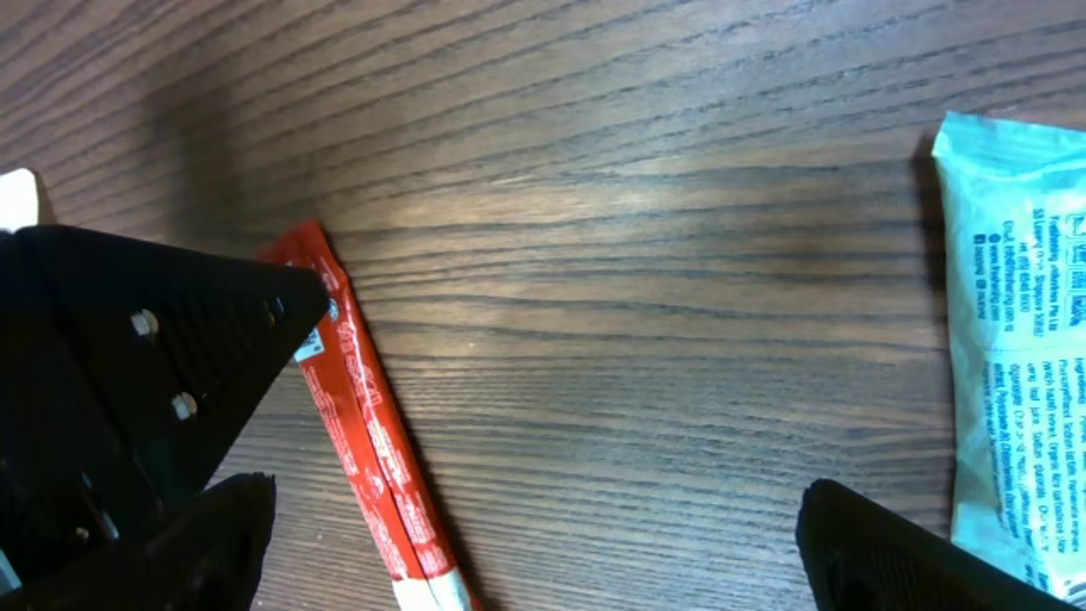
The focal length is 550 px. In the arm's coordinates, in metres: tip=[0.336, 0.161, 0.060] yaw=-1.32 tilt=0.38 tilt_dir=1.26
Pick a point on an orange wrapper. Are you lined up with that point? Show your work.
Orange wrapper: pixel (336, 355)
Spot straight below the gripper: (615, 374)
Error right in the image ≈ -0.090 m
Error up in the image ≈ -0.003 m
Image right, in the arm's axes = (cos(yaw), sin(yaw)) = (cos(-1.32), sin(-1.32)) = (0.248, -0.969)
Image up, in the arm's axes = (-sin(yaw), cos(yaw)) = (0.969, 0.248)
Move = error right · image right + error up · image up = -0.090 · (0.248, -0.969) + (-0.003) · (0.969, 0.248) = (-0.025, 0.086) m
Target = tip + move = (0.336, 0.161) + (-0.025, 0.086) = (0.311, 0.247) m
Length of the move = √((-0.025)² + 0.086²) = 0.090 m
Lined up (within 0.02 m)? 0.090 ≥ 0.02, so no
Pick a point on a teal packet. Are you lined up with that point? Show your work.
Teal packet: pixel (1012, 163)
Spot straight below the gripper: (615, 374)
Error right in the image ≈ 0.077 m
Error up in the image ≈ 0.059 m
Image right, in the arm's axes = (cos(yaw), sin(yaw)) = (cos(-1.32), sin(-1.32)) = (0.248, -0.969)
Image up, in the arm's axes = (-sin(yaw), cos(yaw)) = (0.969, 0.248)
Move = error right · image right + error up · image up = 0.077 · (0.248, -0.969) + 0.059 · (0.969, 0.248) = (0.076, -0.060) m
Target = tip + move = (0.336, 0.161) + (0.076, -0.060) = (0.412, 0.101) m
Length of the move = √(0.076² + (-0.060)²) = 0.097 m
Lined up (within 0.02 m)? 0.097 ≥ 0.02, so no
